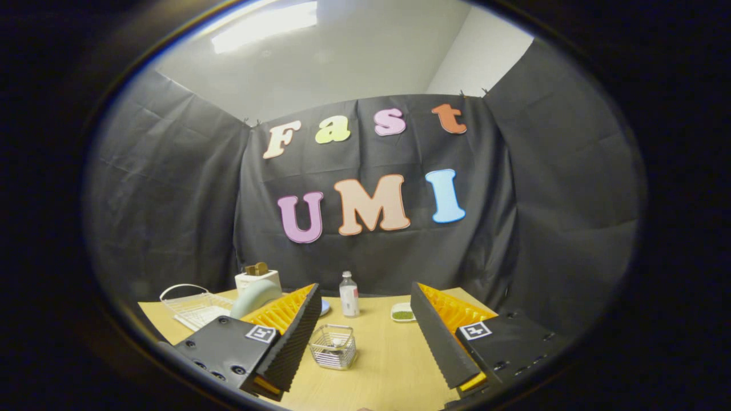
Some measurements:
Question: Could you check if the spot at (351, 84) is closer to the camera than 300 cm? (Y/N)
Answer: Y

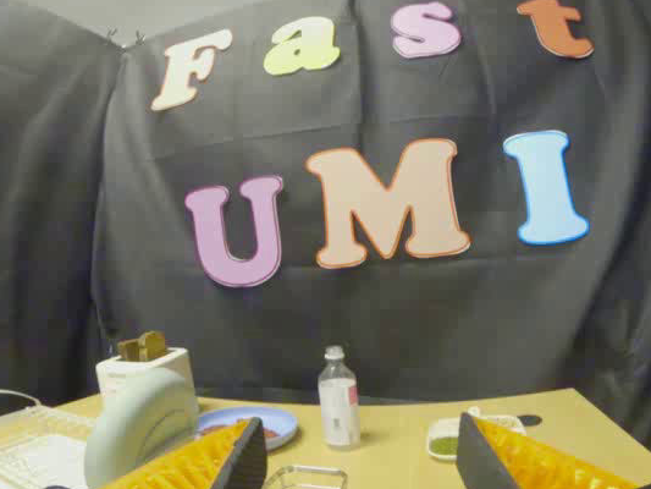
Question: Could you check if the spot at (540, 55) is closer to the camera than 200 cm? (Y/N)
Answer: Y

